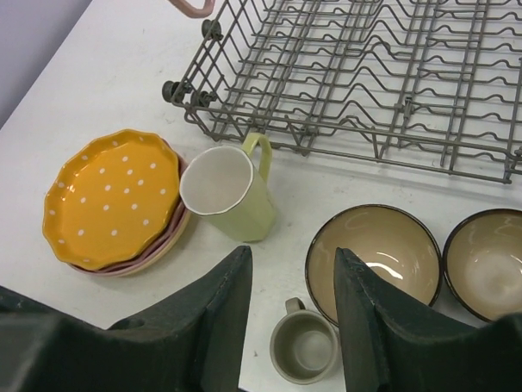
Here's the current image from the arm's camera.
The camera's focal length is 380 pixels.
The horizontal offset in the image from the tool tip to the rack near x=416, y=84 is 16.5 cm to the right.
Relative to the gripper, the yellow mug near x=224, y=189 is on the left.
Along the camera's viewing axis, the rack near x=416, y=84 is 50.9 cm out.
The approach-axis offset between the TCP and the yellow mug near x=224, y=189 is 20.2 cm.
